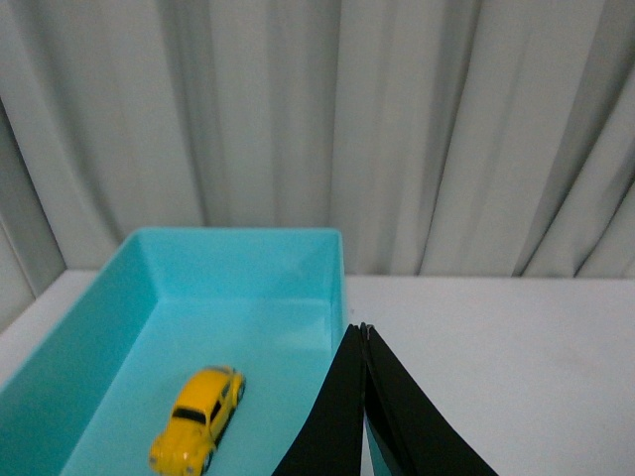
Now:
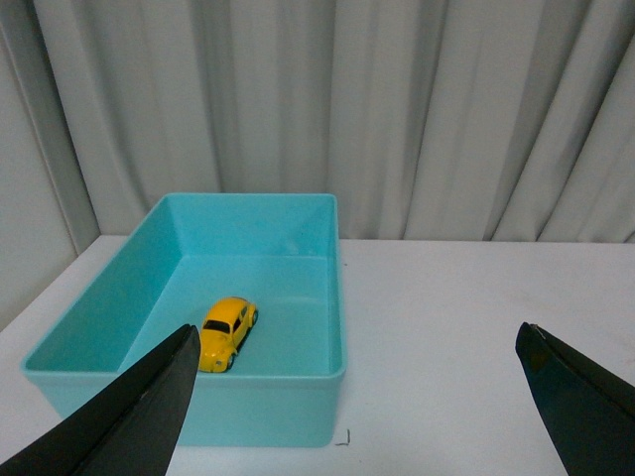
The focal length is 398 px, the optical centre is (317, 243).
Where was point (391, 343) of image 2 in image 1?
hidden
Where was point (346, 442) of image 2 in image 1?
out of view
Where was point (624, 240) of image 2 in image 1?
out of view
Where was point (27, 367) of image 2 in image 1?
out of view
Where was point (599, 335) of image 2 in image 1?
out of view
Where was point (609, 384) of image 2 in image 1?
on the gripper
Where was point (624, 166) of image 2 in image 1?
out of view
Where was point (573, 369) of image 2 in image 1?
on the gripper
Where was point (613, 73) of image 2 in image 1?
out of view
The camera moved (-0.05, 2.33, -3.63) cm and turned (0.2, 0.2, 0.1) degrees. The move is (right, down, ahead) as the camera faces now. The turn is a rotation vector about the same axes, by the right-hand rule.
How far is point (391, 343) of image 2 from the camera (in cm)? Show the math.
Match in image 1: hidden, so can't triangulate
Estimated depth: about 44.8 cm
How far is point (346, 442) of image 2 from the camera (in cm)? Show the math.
Match in image 1: out of view, so can't triangulate
Estimated depth: about 34.8 cm
